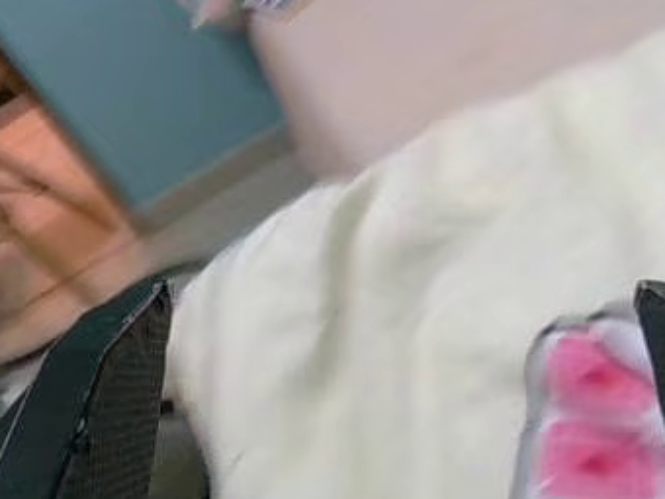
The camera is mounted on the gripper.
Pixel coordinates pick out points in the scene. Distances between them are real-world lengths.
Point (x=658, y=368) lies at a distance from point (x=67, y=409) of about 7.8 centimetres.
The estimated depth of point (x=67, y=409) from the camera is 7.9 centimetres.
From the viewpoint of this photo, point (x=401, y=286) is 28.3 centimetres away.
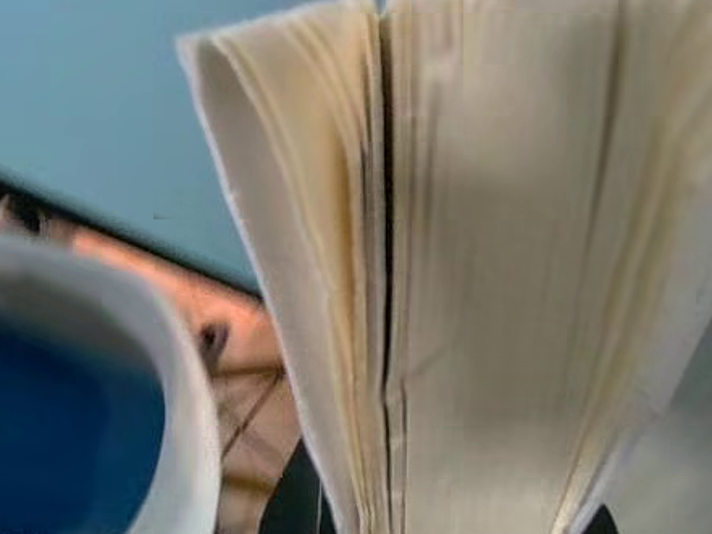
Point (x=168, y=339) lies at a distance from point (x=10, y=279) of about 21.3 centimetres.
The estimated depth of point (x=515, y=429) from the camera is 6.3 centimetres.
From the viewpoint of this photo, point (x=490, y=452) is 6.3 centimetres away.
